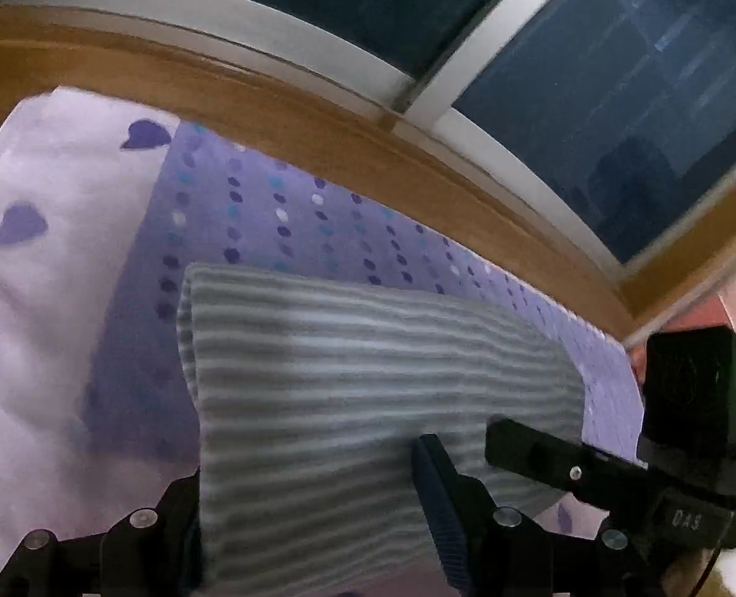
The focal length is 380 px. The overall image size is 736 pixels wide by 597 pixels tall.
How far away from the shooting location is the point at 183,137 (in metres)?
0.267

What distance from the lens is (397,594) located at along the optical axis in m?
0.161

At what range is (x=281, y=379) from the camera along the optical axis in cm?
9.8

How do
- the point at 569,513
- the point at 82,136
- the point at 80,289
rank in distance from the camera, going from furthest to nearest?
the point at 569,513
the point at 82,136
the point at 80,289

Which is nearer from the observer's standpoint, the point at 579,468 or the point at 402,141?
the point at 579,468

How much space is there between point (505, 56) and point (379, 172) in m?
0.251

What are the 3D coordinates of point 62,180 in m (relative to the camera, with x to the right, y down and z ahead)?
(-0.200, -0.088, 0.189)

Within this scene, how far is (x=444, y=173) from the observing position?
0.386 metres

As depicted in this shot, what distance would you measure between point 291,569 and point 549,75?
0.580 m

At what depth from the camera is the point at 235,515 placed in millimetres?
76

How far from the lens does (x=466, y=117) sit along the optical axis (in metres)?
0.444

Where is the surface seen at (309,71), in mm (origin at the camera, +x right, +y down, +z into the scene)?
(-57, -255, 370)

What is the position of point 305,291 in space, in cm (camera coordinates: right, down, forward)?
(-1.9, -0.2, 11.4)

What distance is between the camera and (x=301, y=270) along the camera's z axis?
0.880 feet

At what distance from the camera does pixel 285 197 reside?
308mm

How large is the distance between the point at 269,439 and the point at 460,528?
0.171ft

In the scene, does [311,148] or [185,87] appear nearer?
[185,87]

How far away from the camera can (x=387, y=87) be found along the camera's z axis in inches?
16.26

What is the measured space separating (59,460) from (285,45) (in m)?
0.420

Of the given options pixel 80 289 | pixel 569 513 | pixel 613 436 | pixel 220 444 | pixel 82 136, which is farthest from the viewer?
pixel 613 436

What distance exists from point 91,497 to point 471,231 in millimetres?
448

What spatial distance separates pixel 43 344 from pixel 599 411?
0.610 meters

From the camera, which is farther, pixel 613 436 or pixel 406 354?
pixel 613 436
